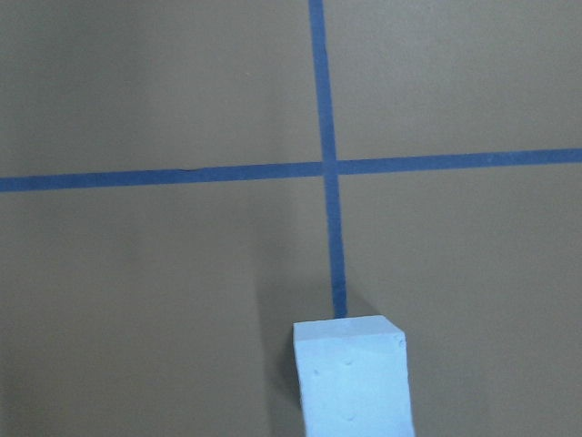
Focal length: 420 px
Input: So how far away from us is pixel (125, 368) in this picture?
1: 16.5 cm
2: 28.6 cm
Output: 2
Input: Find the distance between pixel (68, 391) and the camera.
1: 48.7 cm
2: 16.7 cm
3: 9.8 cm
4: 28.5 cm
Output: 4
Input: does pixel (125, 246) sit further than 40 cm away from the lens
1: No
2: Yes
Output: 1
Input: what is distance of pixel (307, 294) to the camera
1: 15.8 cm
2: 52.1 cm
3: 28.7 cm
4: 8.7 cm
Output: 3
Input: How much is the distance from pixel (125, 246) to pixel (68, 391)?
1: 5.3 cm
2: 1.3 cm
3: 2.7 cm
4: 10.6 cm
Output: 4
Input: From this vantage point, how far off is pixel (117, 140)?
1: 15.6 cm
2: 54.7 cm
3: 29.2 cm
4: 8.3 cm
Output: 3
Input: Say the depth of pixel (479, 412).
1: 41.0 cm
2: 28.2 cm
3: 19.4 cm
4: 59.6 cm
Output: 2
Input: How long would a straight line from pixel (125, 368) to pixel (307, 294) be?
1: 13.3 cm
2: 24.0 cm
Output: 1
